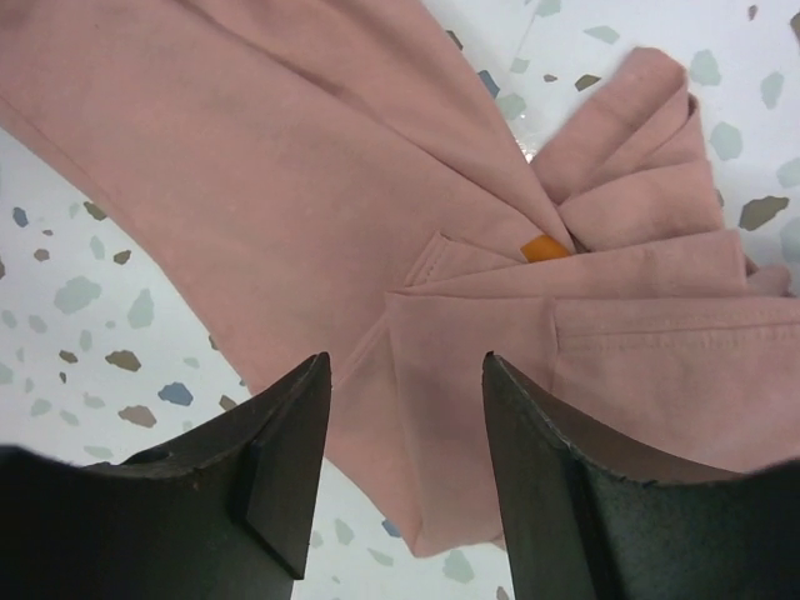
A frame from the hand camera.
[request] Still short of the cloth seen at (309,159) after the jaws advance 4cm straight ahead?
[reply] yep
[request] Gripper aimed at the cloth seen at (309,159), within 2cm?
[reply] nope
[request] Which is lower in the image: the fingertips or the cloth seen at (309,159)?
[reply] the fingertips
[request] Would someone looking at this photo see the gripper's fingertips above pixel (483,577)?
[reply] yep
